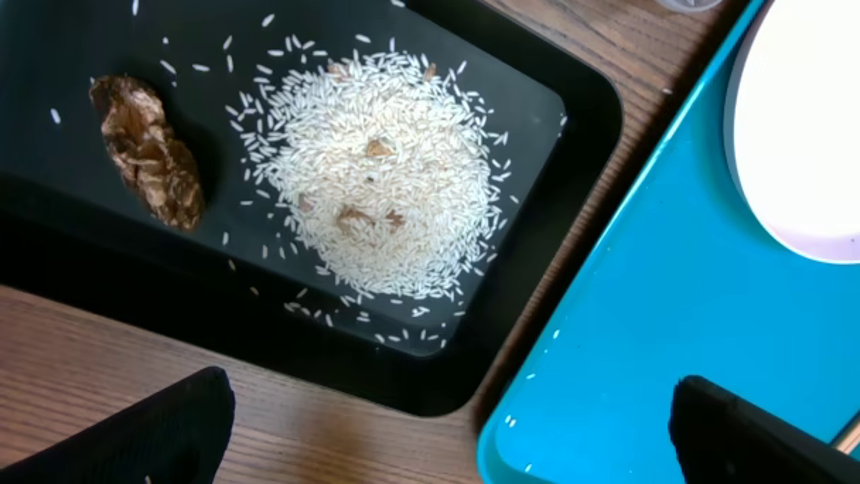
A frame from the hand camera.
left/right distance from the fingertips to the black tray at x=89, y=252
Use a full sentence. The lateral move that lines the hand up with the black tray at x=89, y=252 is 6.8 inches to the left.
Distance of the teal tray at x=693, y=300 from the gripper fingertips? Use a full sentence. Right now, the teal tray at x=693, y=300 is 9.5 inches from the gripper tips.
In the approach direction, what's the distance between the fingertips and the black tray at x=89, y=252? Use a full sentence. Along the tool axis, the black tray at x=89, y=252 sits beyond the tool tip by 4.7 inches.
